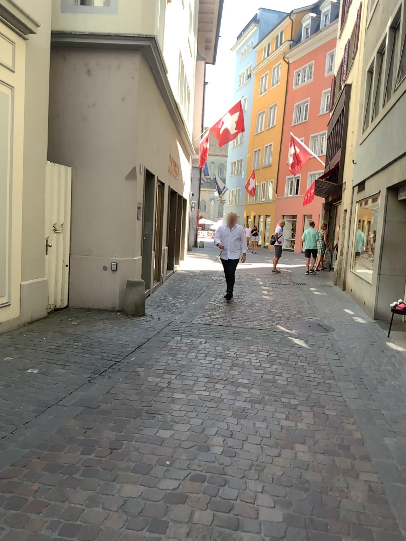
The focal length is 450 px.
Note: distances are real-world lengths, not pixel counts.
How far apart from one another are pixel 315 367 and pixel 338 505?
244 cm

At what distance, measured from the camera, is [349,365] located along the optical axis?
4891 mm

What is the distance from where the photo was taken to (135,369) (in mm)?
4293

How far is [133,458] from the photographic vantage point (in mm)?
2662

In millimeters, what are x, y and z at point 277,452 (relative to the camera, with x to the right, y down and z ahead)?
(465, 1167, 2863)

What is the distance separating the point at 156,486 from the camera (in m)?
2.39

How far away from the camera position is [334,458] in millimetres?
2844

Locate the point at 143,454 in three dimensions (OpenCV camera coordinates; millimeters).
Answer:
(-363, 1121, 2719)

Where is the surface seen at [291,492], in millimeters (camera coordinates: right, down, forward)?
(475, 1207, 2430)

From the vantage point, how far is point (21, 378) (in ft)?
12.8

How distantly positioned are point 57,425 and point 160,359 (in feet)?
5.53

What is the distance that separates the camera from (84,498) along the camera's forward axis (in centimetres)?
226

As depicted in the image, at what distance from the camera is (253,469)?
2631 mm

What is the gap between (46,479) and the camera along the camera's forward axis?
7.92 feet
